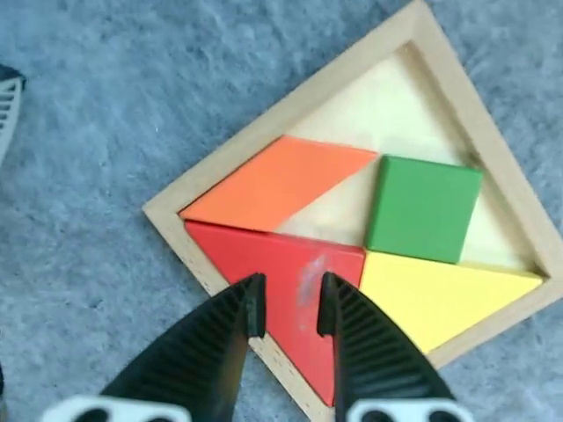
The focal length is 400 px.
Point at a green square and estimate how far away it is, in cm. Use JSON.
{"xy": [425, 200], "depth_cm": 14.2}
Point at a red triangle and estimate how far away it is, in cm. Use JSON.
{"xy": [294, 263], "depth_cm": 14.8}
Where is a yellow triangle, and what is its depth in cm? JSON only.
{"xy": [435, 299], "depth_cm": 15.1}
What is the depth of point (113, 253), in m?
0.159
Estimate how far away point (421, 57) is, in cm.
13.4
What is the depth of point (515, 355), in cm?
16.7
